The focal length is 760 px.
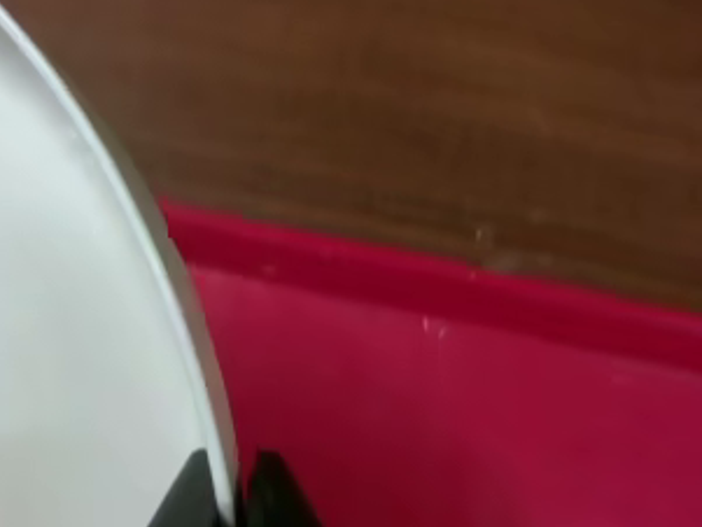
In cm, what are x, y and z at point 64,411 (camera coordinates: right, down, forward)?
(-4.4, 2.3, 11.3)

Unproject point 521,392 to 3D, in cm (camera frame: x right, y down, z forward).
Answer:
(5.5, 4.2, 26.5)

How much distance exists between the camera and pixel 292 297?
0.880 feet

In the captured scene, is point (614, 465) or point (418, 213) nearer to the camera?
point (614, 465)

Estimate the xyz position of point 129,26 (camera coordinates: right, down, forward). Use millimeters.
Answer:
(-97, -104, 316)

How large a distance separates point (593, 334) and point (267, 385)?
0.360ft

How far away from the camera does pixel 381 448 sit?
25.2 centimetres

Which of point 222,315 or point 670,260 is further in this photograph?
point 670,260

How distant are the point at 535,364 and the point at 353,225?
3.12 inches

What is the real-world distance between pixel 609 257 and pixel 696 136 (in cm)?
6.9

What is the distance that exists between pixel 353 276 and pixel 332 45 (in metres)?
0.114

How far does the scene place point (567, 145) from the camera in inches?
12.25

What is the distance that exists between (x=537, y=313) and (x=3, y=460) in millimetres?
189

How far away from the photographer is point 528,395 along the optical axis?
26.5 cm

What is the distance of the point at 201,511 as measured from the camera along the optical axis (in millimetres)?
75

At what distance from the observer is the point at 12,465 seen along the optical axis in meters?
0.116

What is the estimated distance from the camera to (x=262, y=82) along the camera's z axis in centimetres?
31.0

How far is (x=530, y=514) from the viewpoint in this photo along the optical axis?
249mm

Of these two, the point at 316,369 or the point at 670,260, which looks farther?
the point at 670,260

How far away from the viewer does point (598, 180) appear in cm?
30.6
